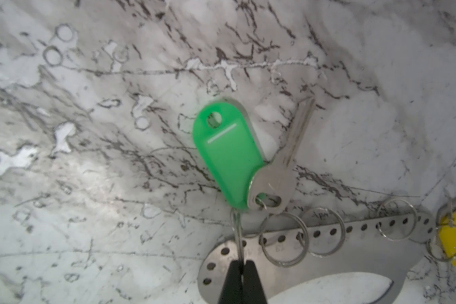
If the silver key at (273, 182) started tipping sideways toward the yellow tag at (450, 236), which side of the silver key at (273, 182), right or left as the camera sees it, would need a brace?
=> right
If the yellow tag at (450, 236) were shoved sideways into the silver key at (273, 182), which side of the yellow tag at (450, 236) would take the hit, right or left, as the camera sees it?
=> left
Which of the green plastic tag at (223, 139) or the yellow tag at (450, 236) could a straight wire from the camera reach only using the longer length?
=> the yellow tag
